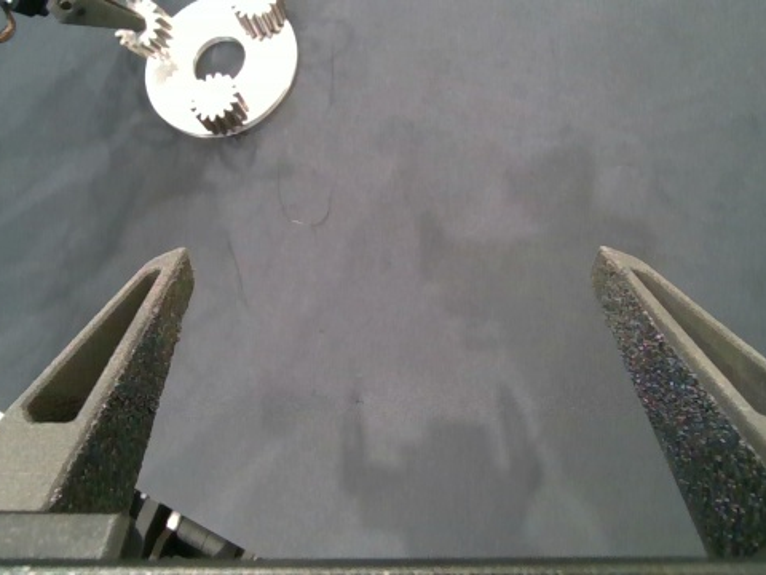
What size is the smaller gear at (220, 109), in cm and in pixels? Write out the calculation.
Real size ≈ 4.5 cm
Edge pixels: (205, 80), (232, 131)
Apparent size = √((232 - 205)² + (131 - 80)²) = 58 px
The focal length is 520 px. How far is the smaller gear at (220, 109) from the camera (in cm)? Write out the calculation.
Depth = focal length · real size / apparent size = 520 · 4.5 / 58 = 40.3 cm
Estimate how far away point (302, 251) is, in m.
0.401
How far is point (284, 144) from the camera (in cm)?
42.3
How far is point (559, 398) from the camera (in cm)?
34.6
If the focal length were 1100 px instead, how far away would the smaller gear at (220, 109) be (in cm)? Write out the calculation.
Depth = focal length · real size / apparent size = 1100 · 4.5 / 58 = 85.3 cm
